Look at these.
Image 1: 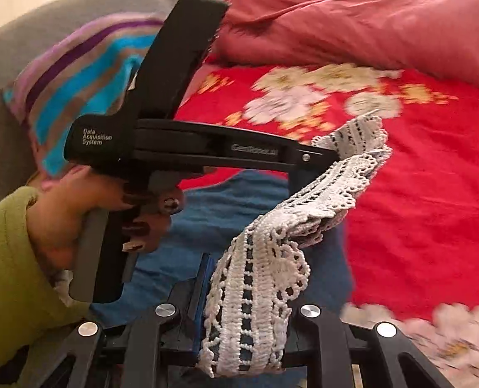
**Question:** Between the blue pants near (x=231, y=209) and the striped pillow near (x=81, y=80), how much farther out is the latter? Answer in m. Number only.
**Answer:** 0.242

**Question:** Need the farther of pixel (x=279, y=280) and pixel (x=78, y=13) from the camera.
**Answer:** pixel (x=78, y=13)

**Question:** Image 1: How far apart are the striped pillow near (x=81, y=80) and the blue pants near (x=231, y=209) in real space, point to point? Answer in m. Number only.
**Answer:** 0.556

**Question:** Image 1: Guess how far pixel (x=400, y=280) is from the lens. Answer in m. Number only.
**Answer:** 0.167

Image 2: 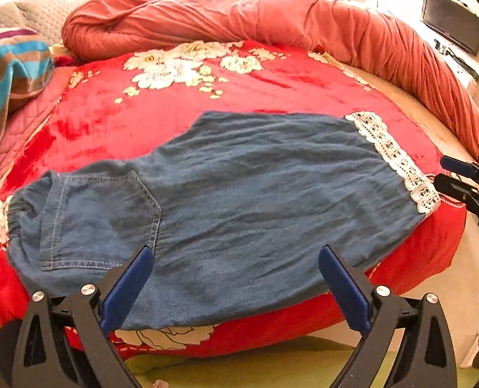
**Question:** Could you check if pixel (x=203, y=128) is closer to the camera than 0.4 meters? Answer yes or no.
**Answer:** yes

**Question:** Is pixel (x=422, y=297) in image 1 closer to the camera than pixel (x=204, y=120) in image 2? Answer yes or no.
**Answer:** yes

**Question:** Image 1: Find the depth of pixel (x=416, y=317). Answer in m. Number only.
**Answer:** 0.138

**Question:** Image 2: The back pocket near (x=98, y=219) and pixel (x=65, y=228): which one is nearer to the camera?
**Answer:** pixel (x=65, y=228)

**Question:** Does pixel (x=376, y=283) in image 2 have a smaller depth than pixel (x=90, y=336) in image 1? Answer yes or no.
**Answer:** no

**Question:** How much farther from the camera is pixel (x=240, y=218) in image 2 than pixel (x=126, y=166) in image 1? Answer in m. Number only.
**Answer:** 0.051

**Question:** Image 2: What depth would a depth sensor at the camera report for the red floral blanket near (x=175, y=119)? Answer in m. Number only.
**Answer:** 0.270

